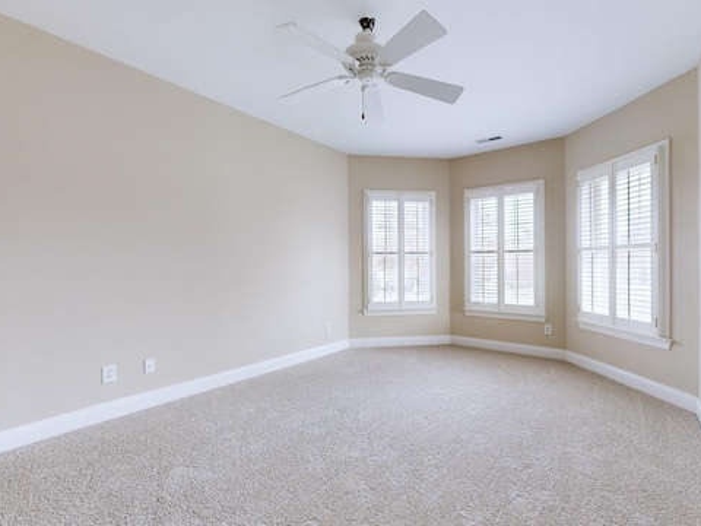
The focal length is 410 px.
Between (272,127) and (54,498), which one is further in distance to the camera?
(272,127)

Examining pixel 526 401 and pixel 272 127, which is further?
pixel 272 127

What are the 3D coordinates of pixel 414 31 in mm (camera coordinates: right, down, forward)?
(332, -1196, 2122)

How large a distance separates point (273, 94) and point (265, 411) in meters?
2.72

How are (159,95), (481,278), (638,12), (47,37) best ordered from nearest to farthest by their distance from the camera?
1. (638,12)
2. (47,37)
3. (159,95)
4. (481,278)

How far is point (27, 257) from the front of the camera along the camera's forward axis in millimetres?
2842

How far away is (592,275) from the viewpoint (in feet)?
13.7

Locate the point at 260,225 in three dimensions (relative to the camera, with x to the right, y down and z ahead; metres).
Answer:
(-0.94, -0.40, 4.50)

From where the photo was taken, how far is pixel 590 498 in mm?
1967

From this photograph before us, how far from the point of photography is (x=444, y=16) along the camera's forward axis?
8.12 ft

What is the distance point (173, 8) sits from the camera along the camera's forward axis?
2542mm

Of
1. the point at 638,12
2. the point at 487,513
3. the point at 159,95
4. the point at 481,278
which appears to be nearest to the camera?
the point at 487,513

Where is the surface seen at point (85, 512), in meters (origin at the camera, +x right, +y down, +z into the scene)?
(-1.25, 1.18, 2.06)

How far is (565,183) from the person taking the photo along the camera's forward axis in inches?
184

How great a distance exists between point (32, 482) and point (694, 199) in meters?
4.72

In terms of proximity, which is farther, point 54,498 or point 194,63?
point 194,63

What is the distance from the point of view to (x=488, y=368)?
4.44 meters

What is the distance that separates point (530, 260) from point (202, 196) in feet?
12.4

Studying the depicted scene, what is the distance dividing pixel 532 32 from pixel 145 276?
3.36m

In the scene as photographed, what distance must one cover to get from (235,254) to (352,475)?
101 inches

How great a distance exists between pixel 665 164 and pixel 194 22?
3.72 m

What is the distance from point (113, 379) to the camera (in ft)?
10.7

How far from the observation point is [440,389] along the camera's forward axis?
150 inches
